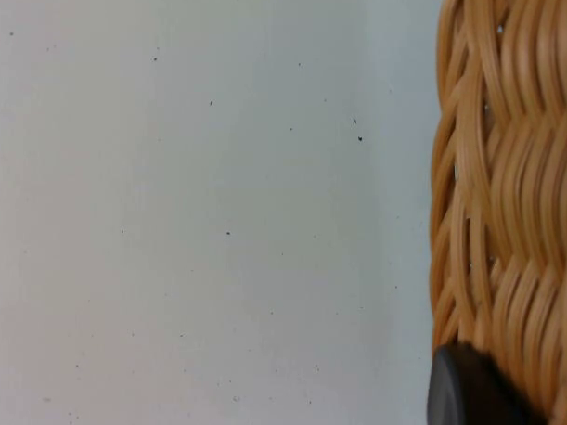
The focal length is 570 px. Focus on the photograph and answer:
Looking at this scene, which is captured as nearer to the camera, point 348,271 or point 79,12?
point 79,12

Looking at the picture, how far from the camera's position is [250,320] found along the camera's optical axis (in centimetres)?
28.3

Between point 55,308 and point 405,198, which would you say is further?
point 405,198

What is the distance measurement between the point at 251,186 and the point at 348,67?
0.089 m

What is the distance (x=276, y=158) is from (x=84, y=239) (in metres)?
0.101

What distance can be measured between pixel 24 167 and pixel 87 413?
10.9 centimetres

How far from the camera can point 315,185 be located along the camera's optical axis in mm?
302

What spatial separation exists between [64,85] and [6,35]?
0.030 m

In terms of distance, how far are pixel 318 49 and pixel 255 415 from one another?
0.631ft

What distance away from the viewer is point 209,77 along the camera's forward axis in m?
0.282

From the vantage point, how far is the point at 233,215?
283 mm

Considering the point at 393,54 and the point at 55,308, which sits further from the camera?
the point at 393,54

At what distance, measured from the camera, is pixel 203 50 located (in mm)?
282

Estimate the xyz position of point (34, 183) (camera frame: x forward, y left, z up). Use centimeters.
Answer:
(24.5, 10.6, 1.2)

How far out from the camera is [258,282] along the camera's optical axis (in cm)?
28.6

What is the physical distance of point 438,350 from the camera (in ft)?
0.367

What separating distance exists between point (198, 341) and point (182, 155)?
8.9cm

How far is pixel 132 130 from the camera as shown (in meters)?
0.265

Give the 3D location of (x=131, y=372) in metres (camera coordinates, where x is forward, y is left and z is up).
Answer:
(0.258, 0.069, -0.072)

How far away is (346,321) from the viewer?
0.306 m

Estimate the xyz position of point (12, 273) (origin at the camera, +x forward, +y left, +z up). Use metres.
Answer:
(0.239, 0.113, -0.025)
